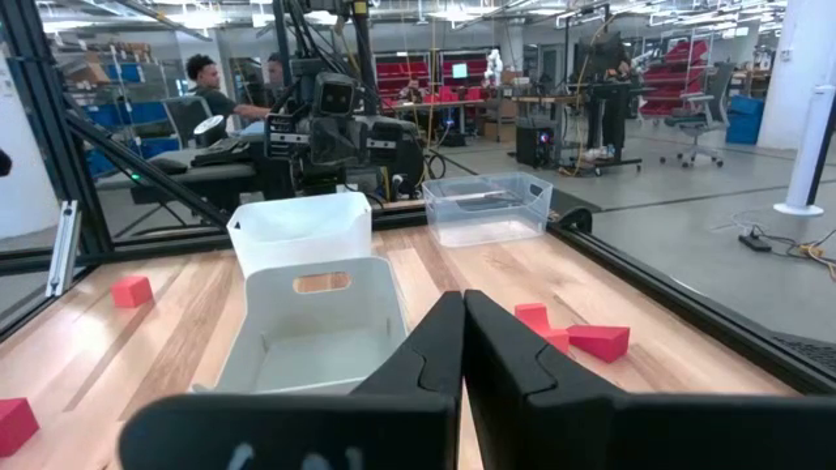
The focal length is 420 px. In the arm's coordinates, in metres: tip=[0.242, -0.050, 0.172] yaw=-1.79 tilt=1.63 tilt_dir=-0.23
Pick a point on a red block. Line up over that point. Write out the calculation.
Red block: at (18, 424)
Where the gripper would land: below the image
Error right in the image ≈ -0.330 m
Error up in the image ≈ 0.164 m
Image right, in the arm's axes = (cos(yaw), sin(yaw)) = (cos(-1.79), sin(-1.79)) = (-0.217, -0.976)
Image up, in the arm's axes = (-sin(yaw), cos(yaw)) = (0.976, -0.217)
Move = error right × image right + error up × image up = -0.330 × (-0.217, -0.976) + 0.164 × (0.976, -0.217) = (0.232, 0.286) m
Target = tip + move = (0.242, -0.050) + (0.232, 0.286) = (0.474, 0.236) m
Distance to move = √(0.232² + 0.286²) = 0.368 m
Lined up already (within 0.02 m)? 0.368 ≥ 0.02, so no
